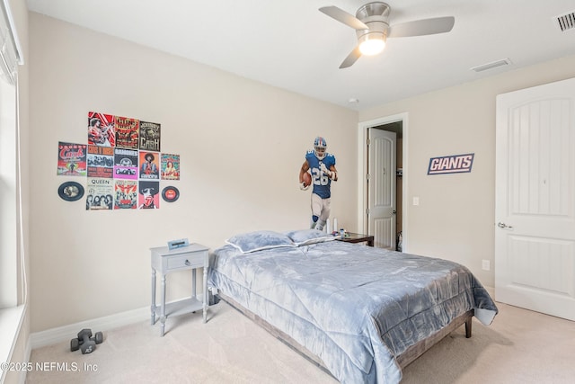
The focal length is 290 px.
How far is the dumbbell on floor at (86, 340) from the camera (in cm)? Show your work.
Edges: (70, 341), (103, 341)
Actual span ≈ 25.0 cm
Span in pixels = 103 - 70 = 33 px
Distance from the camera = focal length * actual span / span in pixels = 290 * 25.0 / 33 = 219.7 cm
